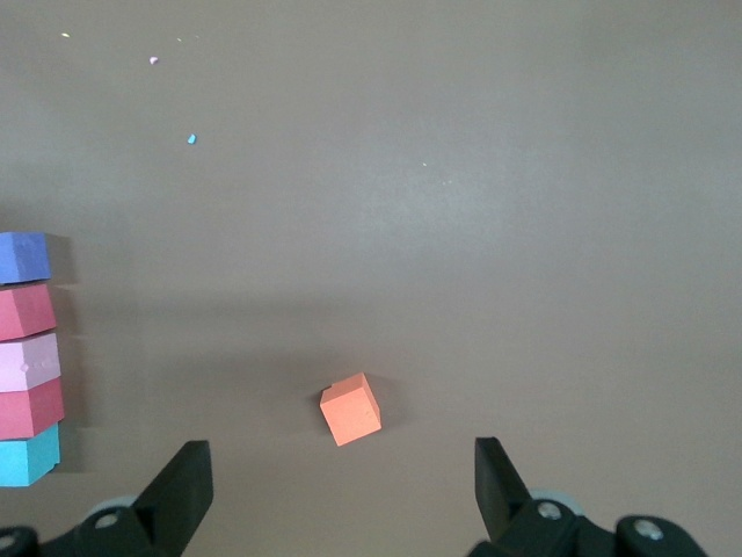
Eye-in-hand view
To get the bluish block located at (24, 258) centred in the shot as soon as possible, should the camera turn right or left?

Left.

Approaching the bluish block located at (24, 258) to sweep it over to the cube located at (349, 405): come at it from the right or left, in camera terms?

Left.

